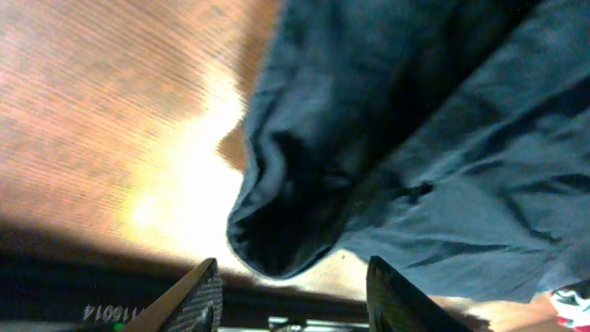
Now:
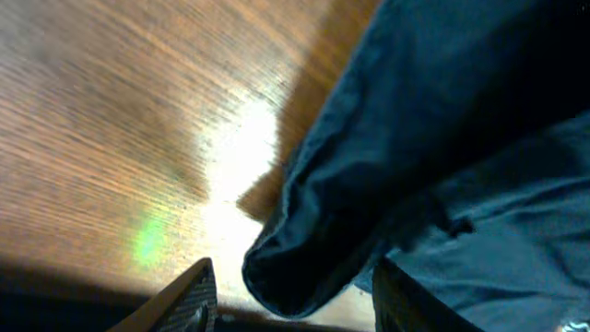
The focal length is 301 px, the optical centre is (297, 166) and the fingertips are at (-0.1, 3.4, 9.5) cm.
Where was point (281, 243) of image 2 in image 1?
[256, 202]
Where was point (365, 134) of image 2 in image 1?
[307, 83]
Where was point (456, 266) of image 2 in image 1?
[423, 222]
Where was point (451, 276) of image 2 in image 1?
[419, 231]
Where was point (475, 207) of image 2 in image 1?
[428, 169]
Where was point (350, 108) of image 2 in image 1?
[291, 59]
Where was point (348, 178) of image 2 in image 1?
[302, 128]
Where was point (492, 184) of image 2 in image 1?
[436, 146]
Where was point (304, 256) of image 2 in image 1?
[280, 211]
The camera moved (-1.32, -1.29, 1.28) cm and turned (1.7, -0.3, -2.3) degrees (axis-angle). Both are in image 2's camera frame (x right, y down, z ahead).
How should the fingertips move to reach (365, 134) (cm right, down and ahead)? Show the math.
Match in image 1: (307, 83)
Lens distortion: small
Corrected for the turn = (307, 83) rotated by (-1.7, 0.3, 2.3) degrees = (312, 93)
Parallax in x = 312 - 365 = -53 px
Pixels from centre = 312 - 297 = 15 px
Depth = (focal length * move right - pixels from centre * move ahead) / parallax = (301 * (-1.32) - 15 * 1.28) / (-53) = (-397.32 - 19.2) / (-53) = -416.52 / (-53) = 7.9 cm
Right of the camera = (x - centre x) * depth / focal length = (365 - 297) * 7.9 / 301 = 1.8 cm
Down from the camera = (y - centre y) * depth / focal length = (134 - 166) * 7.9 / 301 = -0.8 cm
From the fingertips = (right, down, depth) - fingertips = (1.8, -0.8, 7.9) - (-0.1, 3.4, 9.5) = (1.9, -4.2, -1.6) cm
Is that point where the fingertips would close? no
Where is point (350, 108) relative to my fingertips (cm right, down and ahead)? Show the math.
Match in image 1: (291, 59)
Lens distortion: small
Corrected for the turn = (291, 59) rotated by (-1.7, 0.3, 2.3) degrees = (297, 69)
Parallax in x = 297 - 350 = -53 px
Pixels from centre = 297 - 297 = 0 px
Depth = (focal length * move right - pixels from centre * move ahead) / parallax = (301 * (-1.32) - 0 * 1.28) / (-53) = (-397.32 - 0) / (-53) = -397.32 / (-53) = 7.5 cm
Right of the camera = (x - centre x) * depth / focal length = (350 - 297) * 7.5 / 301 = 1.3 cm
Down from the camera = (y - centre y) * depth / focal length = (108 - 166) * 7.5 / 301 = -1.4 cm
From the fingertips = (right, down, depth) - fingertips = (1.3, -1.4, 7.5) - (-0.1, 3.4, 9.5) = (1.4, -4.8, -2.0) cm
Is that point where the fingertips would close? no
